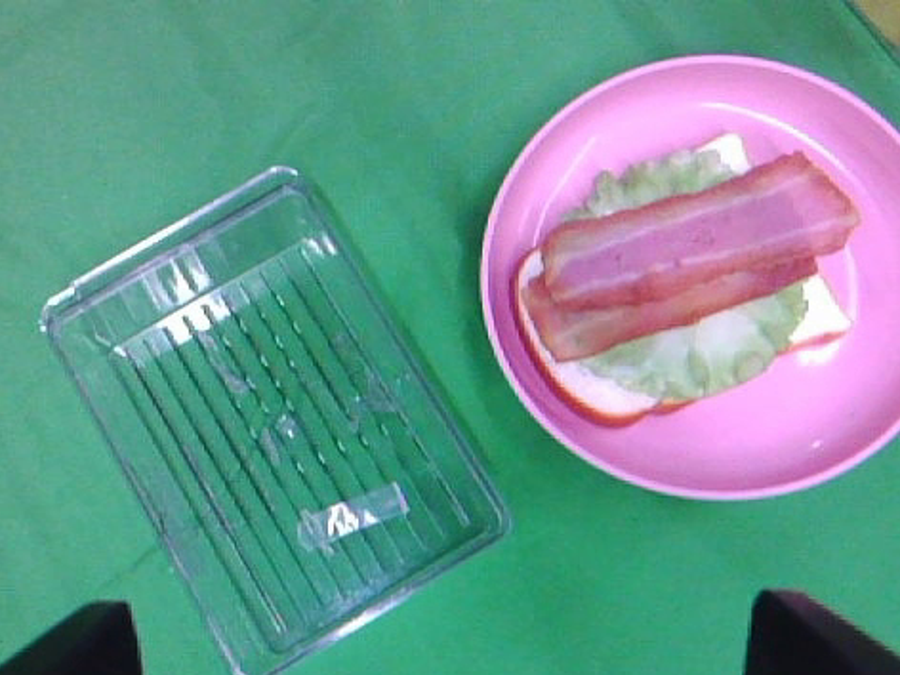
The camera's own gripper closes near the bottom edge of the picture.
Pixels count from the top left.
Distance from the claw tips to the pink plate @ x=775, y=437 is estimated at 34.9 centimetres.
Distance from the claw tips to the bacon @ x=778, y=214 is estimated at 35.3 centimetres.
